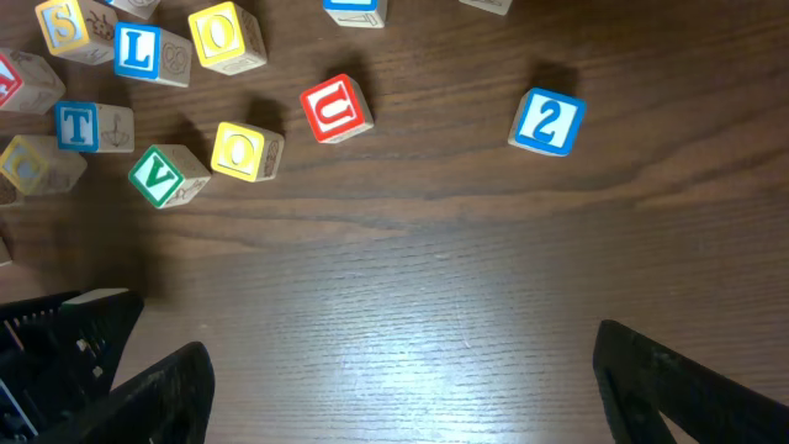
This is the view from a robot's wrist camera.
[request] Find how much the yellow block @ column 215, row 24 is above or below the end effector axis, per the wrist camera. Give it in inches.
[reply] 3.1 up
[request] Left/right offset of the green-edged block @ column 154, row 176 with respect to the end effector, in inches?
[reply] 5.8 left
[request] Horizontally speaking, is the yellow block @ column 215, row 24 right of the tool tip?
[reply] No.
[request] Could you estimate how far the yellow block @ column 215, row 24 is from the camera, in inches? Number only.
[reply] 8.9
